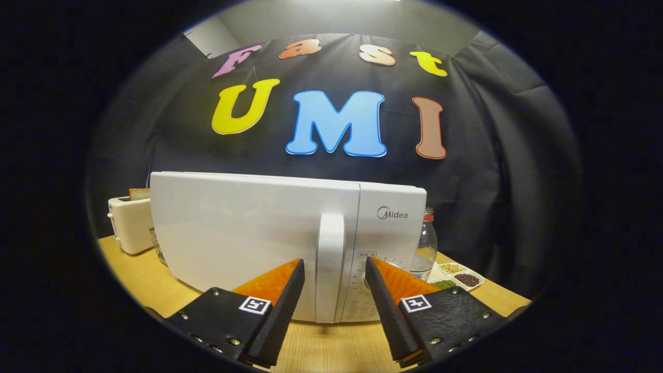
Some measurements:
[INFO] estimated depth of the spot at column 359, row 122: 0.503 m
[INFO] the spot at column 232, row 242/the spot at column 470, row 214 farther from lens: the spot at column 470, row 214
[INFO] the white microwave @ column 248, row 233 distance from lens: 0.141 m
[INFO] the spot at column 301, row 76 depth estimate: 0.506 m
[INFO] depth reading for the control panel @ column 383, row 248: 0.150 m
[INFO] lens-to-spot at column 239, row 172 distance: 0.511 m
